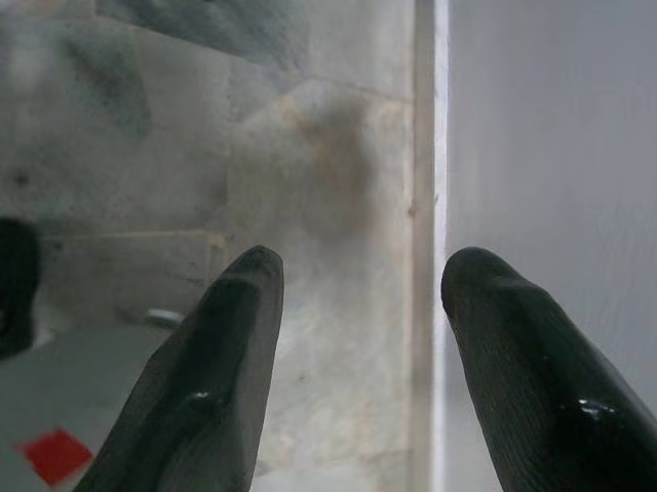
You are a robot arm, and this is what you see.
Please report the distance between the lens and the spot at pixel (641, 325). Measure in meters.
0.284 meters
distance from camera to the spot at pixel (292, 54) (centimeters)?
60.1 centimeters
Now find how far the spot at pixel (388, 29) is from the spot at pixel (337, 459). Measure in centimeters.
65.3 centimeters
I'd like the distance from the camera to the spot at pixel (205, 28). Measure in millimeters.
585 millimeters
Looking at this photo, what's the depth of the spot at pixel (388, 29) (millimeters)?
616 millimeters
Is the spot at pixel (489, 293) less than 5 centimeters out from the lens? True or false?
false
